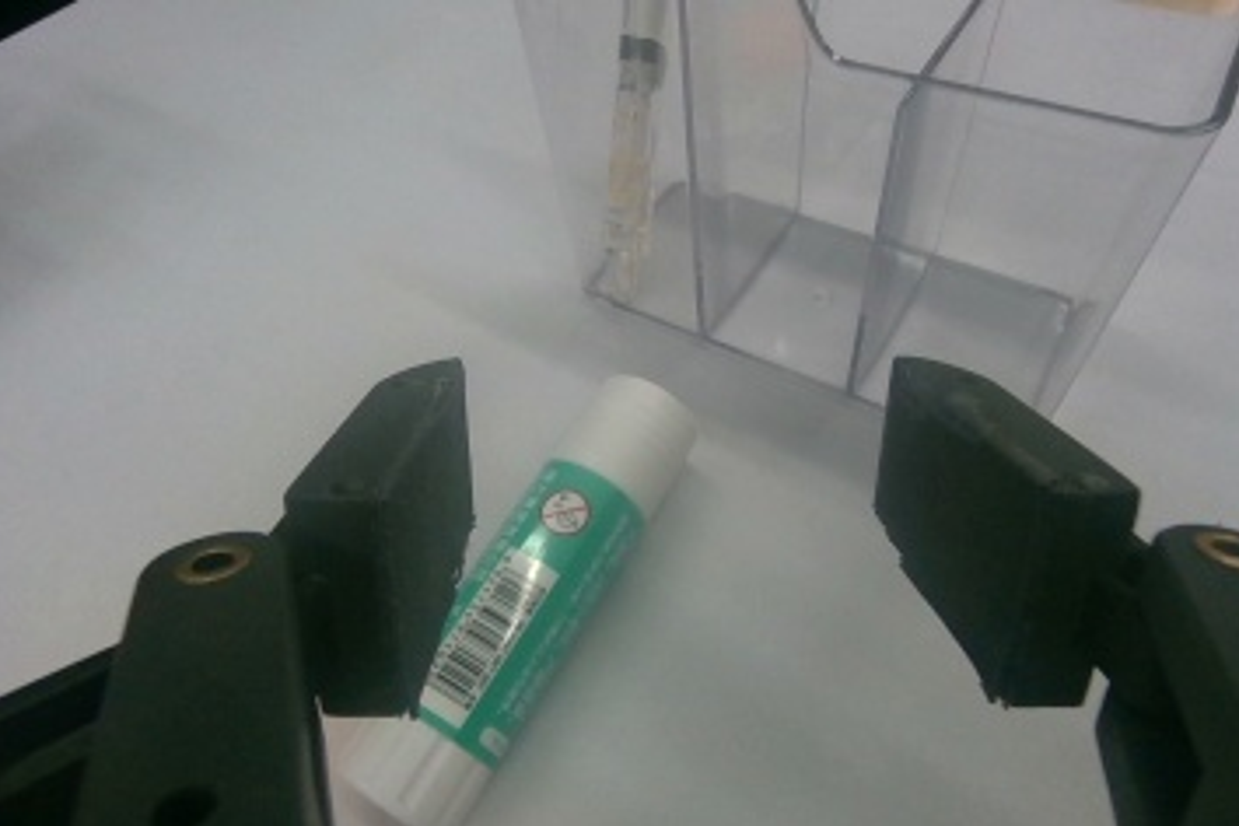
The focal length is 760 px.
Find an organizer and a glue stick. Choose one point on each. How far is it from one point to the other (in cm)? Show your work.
Organizer: pixel (908, 180), depth: about 13.3 cm
Glue stick: pixel (418, 764), depth: about 12.8 cm
Gap across the image: about 13.1 cm
Depth gap = 13.3 - 12.8 = 0.5 cm
Distance = sqrt(gap across the image^2 + depth gap^2) = sqrt(13.1^2 + 0.5^2) = 13.1 cm
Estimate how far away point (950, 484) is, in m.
0.086
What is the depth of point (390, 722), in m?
0.131
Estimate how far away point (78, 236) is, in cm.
26.9
